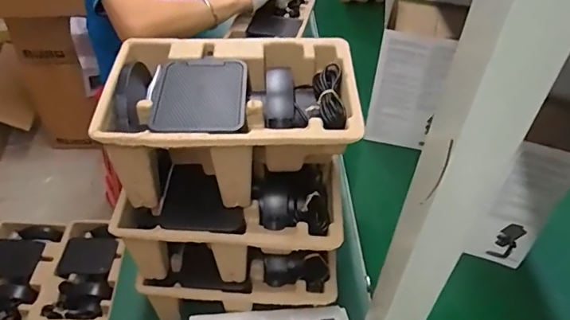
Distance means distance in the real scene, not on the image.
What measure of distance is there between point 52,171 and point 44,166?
57mm

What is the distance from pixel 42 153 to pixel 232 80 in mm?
1694

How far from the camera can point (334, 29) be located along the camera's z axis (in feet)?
4.277

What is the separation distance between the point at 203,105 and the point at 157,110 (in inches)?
1.82

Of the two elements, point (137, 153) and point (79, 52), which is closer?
point (137, 153)

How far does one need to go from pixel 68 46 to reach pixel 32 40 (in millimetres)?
126

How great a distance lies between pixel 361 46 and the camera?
1.304 metres

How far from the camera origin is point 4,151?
1.844 meters

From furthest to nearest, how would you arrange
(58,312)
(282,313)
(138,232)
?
(58,312) → (282,313) → (138,232)

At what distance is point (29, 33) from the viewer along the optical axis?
58.69 inches

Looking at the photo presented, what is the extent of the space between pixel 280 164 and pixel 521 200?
0.349 meters

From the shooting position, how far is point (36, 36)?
149.3 cm

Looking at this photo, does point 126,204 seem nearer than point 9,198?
Yes

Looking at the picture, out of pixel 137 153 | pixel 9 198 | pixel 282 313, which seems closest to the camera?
pixel 137 153

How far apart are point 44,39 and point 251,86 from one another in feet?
4.301

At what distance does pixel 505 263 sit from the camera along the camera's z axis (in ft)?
2.209

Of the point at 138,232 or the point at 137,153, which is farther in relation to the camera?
the point at 138,232

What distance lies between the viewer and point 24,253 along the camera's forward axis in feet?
2.942

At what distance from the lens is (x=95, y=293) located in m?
0.863

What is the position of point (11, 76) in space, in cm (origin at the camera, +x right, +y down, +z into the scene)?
(-98.5, -30.3, 166.5)

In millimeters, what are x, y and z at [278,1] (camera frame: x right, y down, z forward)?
(-14, -328, 953)

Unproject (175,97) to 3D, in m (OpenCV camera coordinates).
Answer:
(-0.100, -0.057, 0.422)

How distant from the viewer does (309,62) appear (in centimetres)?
45.7
